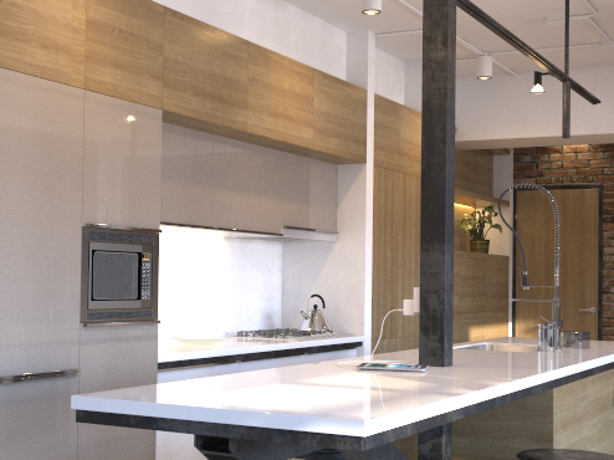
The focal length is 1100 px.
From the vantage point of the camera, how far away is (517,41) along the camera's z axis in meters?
5.15

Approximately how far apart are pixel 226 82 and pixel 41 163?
5.19ft

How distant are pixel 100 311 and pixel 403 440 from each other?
1346 millimetres

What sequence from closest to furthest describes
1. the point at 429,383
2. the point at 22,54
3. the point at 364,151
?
the point at 429,383
the point at 22,54
the point at 364,151

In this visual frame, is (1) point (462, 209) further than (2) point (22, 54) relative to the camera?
Yes

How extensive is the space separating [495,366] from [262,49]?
7.93 feet

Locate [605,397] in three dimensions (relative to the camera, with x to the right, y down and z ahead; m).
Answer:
(1.33, 0.75, 5.14)

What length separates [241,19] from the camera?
19.9 feet

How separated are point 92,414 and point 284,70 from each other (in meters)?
3.66

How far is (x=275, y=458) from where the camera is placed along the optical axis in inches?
113

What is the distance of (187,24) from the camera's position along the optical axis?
5227 mm

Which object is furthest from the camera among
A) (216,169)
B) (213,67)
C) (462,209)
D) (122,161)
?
(462,209)

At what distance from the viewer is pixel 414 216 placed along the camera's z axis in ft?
26.7

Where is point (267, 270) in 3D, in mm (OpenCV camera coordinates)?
(-262, 268, 7322)

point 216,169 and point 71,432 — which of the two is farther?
point 216,169

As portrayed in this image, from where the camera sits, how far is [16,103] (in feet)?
13.4

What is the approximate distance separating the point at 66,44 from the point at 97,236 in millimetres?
808

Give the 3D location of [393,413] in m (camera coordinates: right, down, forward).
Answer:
(0.20, 0.44, 2.66)

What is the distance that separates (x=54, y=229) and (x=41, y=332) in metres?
0.41

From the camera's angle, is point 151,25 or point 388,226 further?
point 388,226

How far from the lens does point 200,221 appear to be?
5727 millimetres

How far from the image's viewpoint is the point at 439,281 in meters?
4.20

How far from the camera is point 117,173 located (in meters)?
4.69
